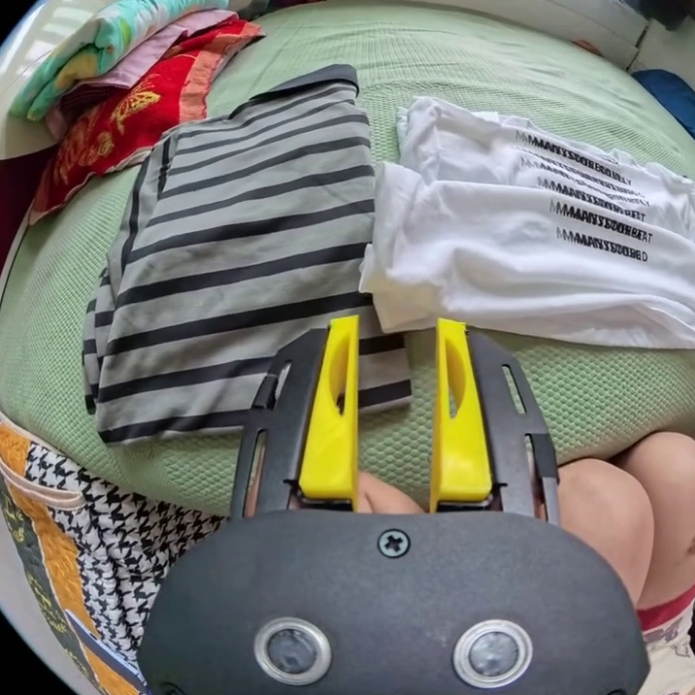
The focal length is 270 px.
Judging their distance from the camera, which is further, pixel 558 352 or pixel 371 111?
pixel 371 111

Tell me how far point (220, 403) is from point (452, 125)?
38.6 centimetres

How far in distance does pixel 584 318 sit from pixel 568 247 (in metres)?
0.089

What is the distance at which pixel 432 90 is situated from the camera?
12.18 inches

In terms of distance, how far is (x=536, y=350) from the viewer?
0.221 meters

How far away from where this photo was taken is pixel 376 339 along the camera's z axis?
0.225 metres

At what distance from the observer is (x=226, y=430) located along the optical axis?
0.223 metres

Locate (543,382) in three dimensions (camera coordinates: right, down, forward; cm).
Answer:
(18.4, 3.6, 21.5)

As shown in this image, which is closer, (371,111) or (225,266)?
(225,266)

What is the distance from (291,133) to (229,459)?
0.338m

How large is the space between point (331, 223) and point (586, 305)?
27.7cm

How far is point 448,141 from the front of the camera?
25.6 centimetres

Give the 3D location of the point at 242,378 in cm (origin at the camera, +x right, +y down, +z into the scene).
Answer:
(-8.9, 2.6, 22.4)

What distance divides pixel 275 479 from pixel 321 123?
1.072 ft

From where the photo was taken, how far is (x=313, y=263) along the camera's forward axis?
0.731ft

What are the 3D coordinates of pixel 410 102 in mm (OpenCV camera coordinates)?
(76, -366, 300)

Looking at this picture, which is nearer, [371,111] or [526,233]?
[526,233]

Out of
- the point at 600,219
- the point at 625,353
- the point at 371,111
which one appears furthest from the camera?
the point at 371,111

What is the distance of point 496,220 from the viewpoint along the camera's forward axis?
0.230 metres

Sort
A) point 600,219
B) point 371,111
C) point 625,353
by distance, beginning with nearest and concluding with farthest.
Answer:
1. point 625,353
2. point 600,219
3. point 371,111

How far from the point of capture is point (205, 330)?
0.737 feet

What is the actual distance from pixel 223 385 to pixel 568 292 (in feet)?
1.140

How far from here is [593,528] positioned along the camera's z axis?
0.469ft
